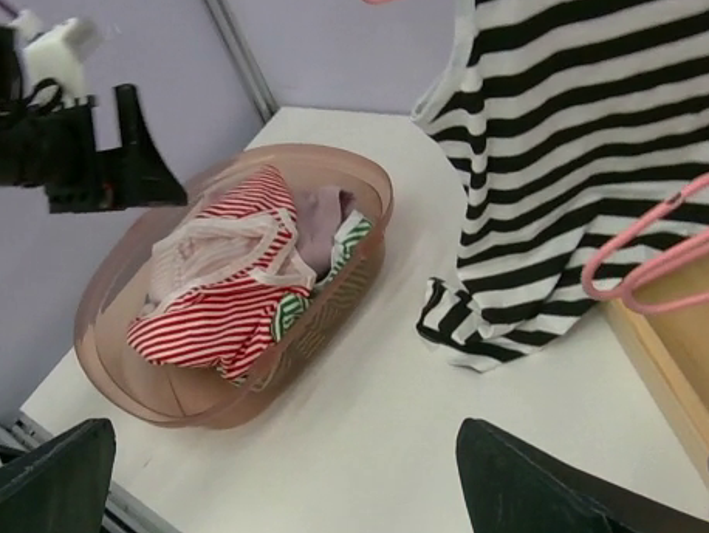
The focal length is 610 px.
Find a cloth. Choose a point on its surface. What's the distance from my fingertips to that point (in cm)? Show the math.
Where the fingertips would meet: pixel (283, 431), depth: about 14.9 cm
Cloth: pixel (225, 271), depth: about 70.3 cm
Forward = object depth - fingertip depth = 70.3 - 14.9 = 55.4 cm
Right of the fingertips: about -7.4 cm
Down from the fingertips: about -11.2 cm
Distance = sqrt(forward^2 + right^2 + down^2) = sqrt(55.4^2 + (-7.4)^2 + (-11.2)^2) = 57.0 cm
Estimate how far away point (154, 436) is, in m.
0.772
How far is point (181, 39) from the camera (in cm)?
97.5
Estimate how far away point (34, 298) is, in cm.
92.3
